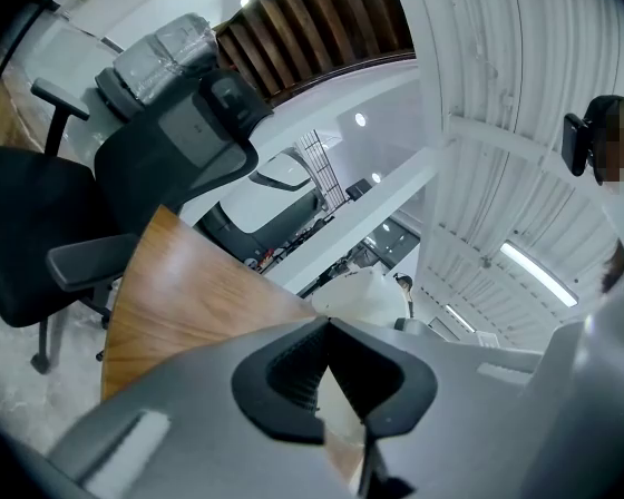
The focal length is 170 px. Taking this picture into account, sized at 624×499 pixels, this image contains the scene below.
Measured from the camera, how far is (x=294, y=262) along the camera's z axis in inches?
53.67

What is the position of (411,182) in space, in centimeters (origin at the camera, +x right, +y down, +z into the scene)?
(90.5, -61.2, 130.3)

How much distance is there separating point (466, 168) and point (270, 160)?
2.13m

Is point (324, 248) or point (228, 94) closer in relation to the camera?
point (228, 94)

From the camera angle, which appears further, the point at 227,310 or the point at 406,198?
the point at 406,198

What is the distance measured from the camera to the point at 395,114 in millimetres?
2904

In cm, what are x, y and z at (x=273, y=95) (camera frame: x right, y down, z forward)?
(-55.0, -200.5, 168.8)

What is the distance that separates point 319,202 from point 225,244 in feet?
2.91

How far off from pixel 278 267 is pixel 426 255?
10.102ft

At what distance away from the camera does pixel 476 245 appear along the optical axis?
73.60 inches

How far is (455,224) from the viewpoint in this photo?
204.6cm

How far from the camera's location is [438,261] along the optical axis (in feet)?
10.07

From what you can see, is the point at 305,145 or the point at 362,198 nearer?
the point at 362,198

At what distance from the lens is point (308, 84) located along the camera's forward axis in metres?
1.46

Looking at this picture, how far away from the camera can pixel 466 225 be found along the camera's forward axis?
1.85m

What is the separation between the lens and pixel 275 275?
4.495 feet

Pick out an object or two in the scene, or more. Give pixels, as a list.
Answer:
- chair (38, 222)

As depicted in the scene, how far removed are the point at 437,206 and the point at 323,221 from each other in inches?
64.34
